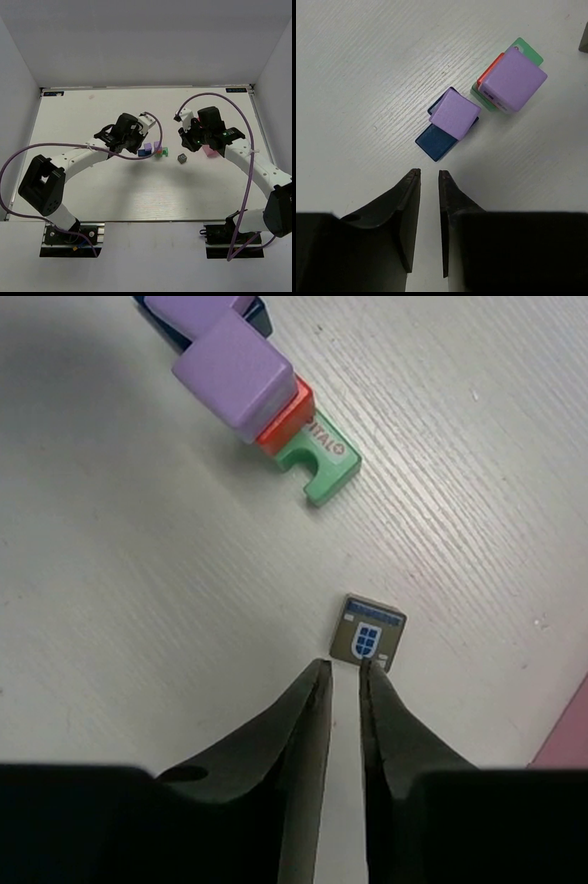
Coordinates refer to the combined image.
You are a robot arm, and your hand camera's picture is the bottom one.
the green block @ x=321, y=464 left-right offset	16 millimetres left
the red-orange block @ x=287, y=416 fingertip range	118 millimetres
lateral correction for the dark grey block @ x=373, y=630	8 millimetres right
